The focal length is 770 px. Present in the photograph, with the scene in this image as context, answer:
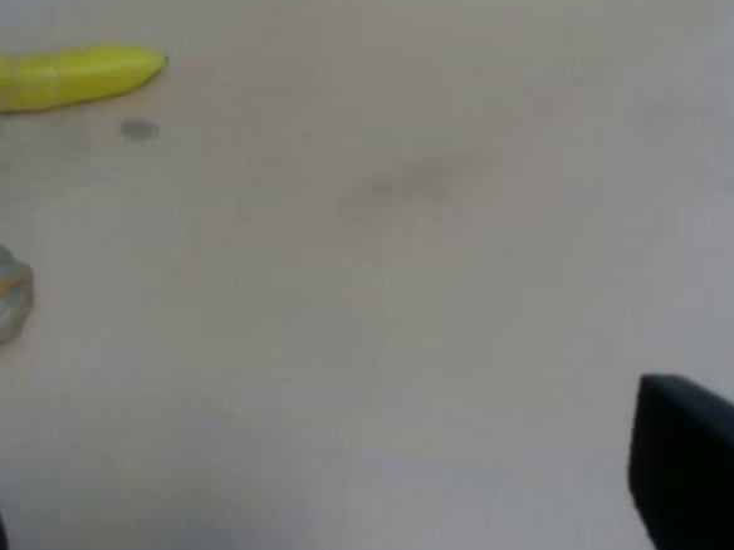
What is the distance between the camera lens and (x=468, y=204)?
0.47 m

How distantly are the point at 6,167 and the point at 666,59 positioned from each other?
43.9cm

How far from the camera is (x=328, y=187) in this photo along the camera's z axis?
47.5 cm

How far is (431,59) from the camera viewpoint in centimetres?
53.9

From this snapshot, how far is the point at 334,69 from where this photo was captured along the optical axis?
0.54 meters

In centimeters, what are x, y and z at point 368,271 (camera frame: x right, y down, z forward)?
(0.1, -0.2, 43.9)

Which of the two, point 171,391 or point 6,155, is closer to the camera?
point 171,391

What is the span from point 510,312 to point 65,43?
1.214 ft

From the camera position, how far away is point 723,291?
1.401 feet

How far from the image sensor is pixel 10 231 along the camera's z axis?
458 millimetres

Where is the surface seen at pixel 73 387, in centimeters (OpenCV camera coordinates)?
(-15.1, 5.8, 40.0)

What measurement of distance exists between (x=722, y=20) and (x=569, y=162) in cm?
18.2

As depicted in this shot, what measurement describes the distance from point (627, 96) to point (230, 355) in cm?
31.1

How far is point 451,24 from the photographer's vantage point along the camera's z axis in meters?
0.56

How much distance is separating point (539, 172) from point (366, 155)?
0.11m

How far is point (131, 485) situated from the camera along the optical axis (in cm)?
37.0

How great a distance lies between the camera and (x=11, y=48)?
0.55 m

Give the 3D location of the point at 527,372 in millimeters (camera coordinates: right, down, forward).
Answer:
(83, 51, 401)

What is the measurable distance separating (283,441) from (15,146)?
0.27 metres

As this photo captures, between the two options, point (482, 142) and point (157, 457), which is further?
point (482, 142)

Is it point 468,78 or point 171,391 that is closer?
point 171,391
